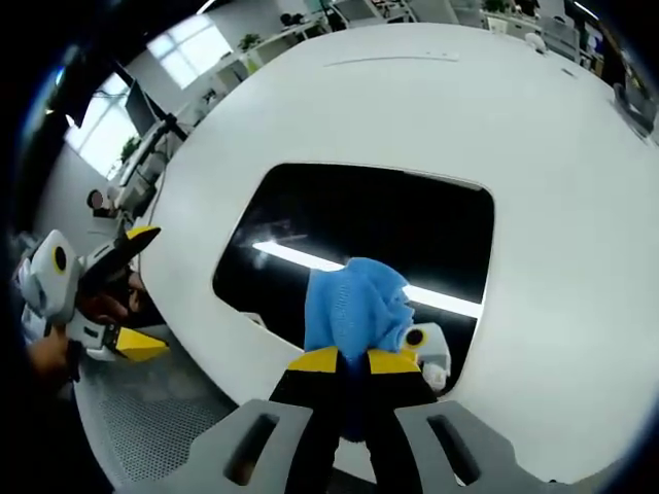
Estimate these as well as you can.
Camera distance of the blue cleaning cloth at column 355, row 304?
a: 7.2 centimeters
b: 10.7 centimeters
Answer: b: 10.7 centimeters
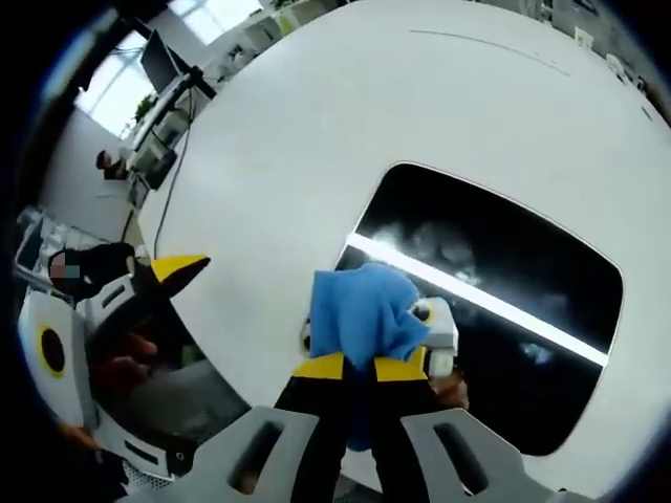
Camera distance of the cloth at column 359, row 312?
a: 5.3 centimeters
b: 10.2 centimeters
Answer: b: 10.2 centimeters
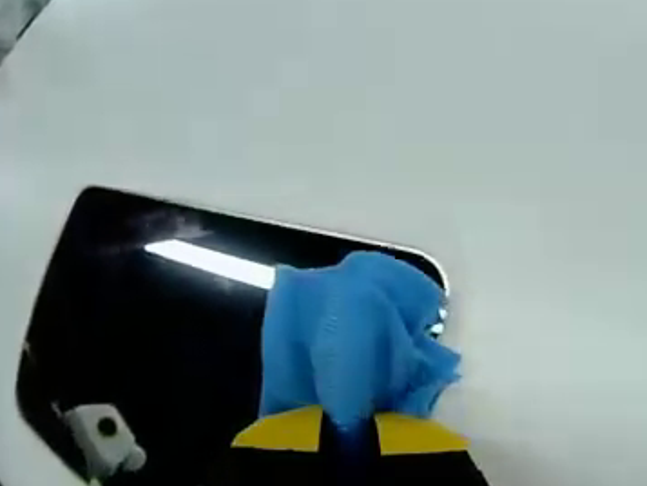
Camera distance of the blue cloth at column 352, row 336?
a: 10.7 centimeters
b: 3.7 centimeters
c: 6.3 centimeters
Answer: a: 10.7 centimeters
